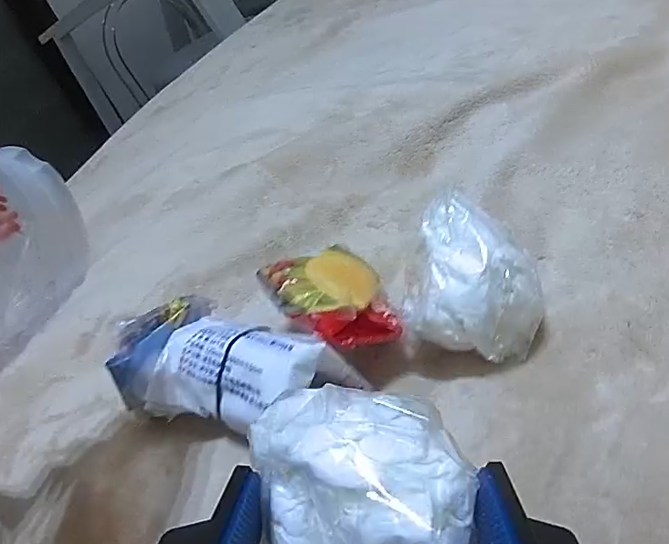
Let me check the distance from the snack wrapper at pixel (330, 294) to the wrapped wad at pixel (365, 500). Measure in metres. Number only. 0.105
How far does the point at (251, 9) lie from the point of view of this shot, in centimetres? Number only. 163.8
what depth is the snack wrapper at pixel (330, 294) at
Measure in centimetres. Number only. 19.9
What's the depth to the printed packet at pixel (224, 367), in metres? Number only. 0.192
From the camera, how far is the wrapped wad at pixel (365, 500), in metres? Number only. 0.100
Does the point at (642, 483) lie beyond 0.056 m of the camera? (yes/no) Yes
